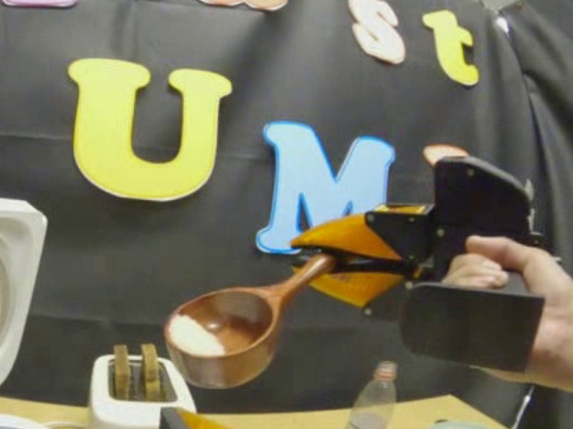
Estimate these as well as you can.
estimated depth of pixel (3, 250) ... 35 centimetres
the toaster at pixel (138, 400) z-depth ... 52 centimetres
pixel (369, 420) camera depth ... 62 centimetres
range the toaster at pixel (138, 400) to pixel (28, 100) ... 74 centimetres
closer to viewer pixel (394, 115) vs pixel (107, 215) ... pixel (107, 215)
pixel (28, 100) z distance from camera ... 80 centimetres
